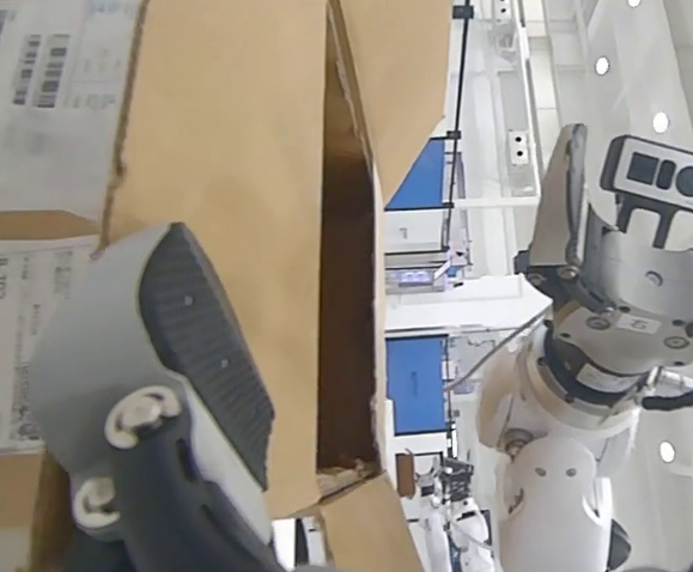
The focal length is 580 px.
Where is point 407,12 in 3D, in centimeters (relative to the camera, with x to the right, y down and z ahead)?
(3.8, -18.3, 37.0)

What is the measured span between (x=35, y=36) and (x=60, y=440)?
0.794 ft

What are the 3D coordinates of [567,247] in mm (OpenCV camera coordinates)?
(90, -16, 225)

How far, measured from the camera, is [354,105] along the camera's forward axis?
376 millimetres

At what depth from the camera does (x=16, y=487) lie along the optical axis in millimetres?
210

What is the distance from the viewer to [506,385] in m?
0.361

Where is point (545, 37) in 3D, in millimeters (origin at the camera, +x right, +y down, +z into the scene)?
(2719, -3503, 7452)

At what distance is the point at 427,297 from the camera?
7.884m

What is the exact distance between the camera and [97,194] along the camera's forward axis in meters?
0.238

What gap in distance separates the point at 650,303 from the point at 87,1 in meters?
0.284

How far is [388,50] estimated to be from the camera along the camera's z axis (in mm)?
376

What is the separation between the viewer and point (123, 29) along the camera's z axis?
0.264 m

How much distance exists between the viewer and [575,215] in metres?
0.222

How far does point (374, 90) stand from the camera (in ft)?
1.282
